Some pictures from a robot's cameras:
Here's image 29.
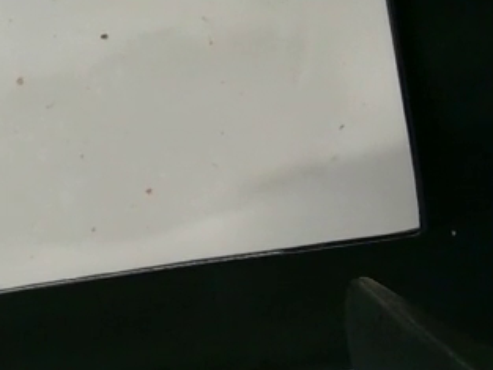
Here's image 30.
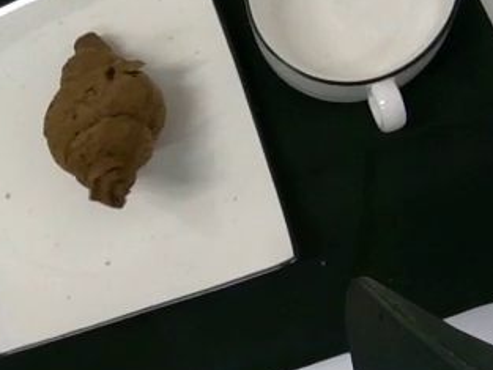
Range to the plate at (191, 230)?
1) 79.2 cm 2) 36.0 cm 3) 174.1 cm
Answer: 2
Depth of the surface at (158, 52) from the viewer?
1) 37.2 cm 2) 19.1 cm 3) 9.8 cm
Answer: 1
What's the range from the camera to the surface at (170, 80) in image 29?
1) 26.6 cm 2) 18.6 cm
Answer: 1
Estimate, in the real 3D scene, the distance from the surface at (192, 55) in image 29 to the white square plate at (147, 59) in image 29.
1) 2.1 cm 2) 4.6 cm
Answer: 1
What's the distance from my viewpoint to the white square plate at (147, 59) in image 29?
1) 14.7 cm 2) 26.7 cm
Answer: 2
